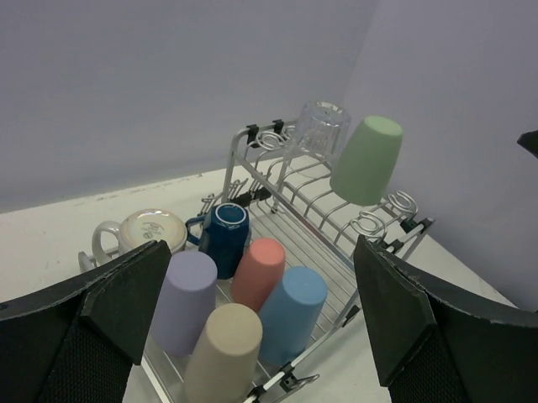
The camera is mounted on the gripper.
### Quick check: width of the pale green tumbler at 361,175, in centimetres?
To grasp the pale green tumbler at 361,175, the gripper must open about 6.8 centimetres.

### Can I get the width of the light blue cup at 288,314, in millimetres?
A gripper closing on the light blue cup at 288,314 needs an opening of about 71 millimetres.

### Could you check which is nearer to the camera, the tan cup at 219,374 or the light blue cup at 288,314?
Of the tan cup at 219,374 and the light blue cup at 288,314, the lower depth value goes to the tan cup.

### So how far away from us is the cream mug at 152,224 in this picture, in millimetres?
Relative to the camera, the cream mug at 152,224 sits at a depth of 435 millimetres.

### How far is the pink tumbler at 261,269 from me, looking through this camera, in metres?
Along the camera's viewing axis, the pink tumbler at 261,269 is 0.455 metres out.

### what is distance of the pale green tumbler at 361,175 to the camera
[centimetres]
In camera coordinates, the pale green tumbler at 361,175 has a depth of 42.4 centimetres.

